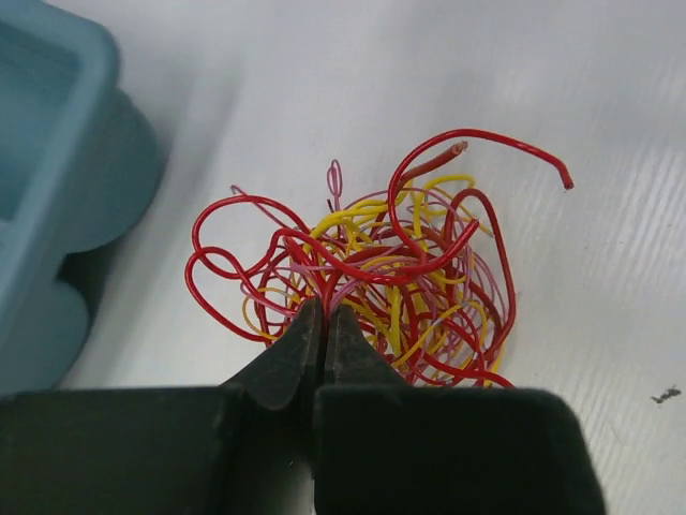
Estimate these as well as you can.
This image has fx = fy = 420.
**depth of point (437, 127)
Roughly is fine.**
0.24 m

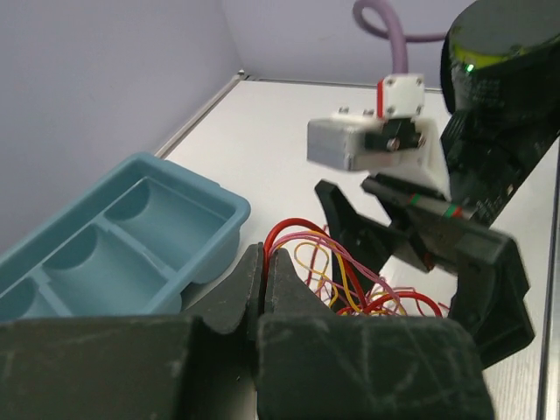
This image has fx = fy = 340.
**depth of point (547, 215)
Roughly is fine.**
0.46 m

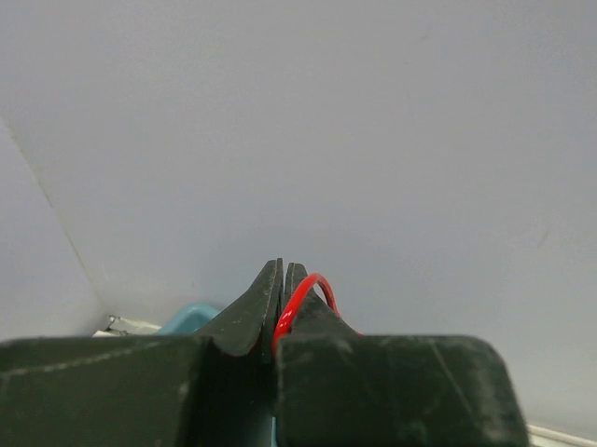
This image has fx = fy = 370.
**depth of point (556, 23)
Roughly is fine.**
0.25 m

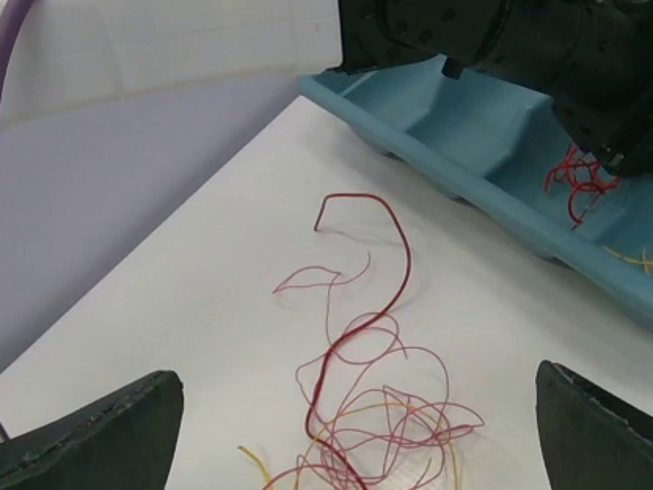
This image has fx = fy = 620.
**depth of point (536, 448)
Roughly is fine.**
0.39 m

